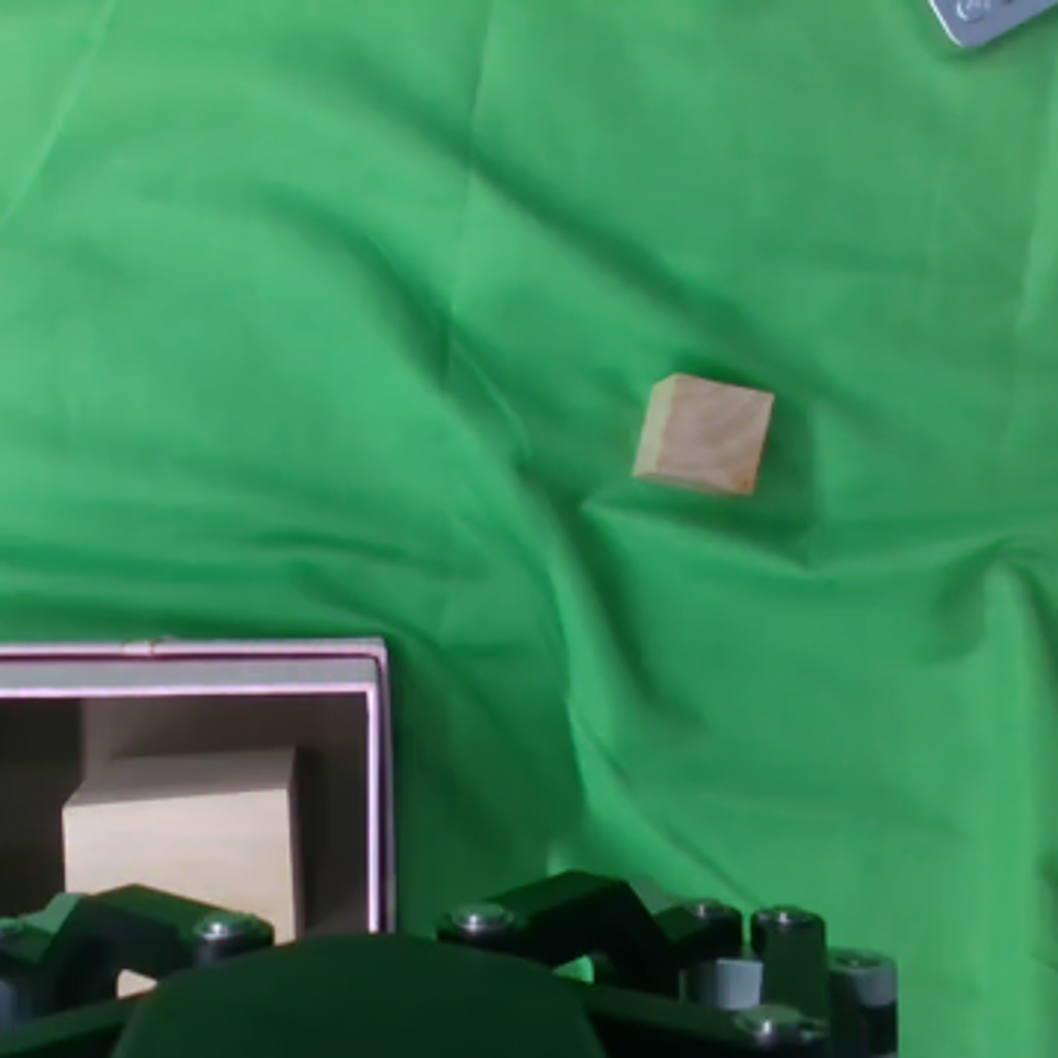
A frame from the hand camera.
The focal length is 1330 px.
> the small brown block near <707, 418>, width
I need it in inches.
It measures about 1.4 in.
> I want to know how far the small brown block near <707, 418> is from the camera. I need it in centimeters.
39.9 cm from the camera.
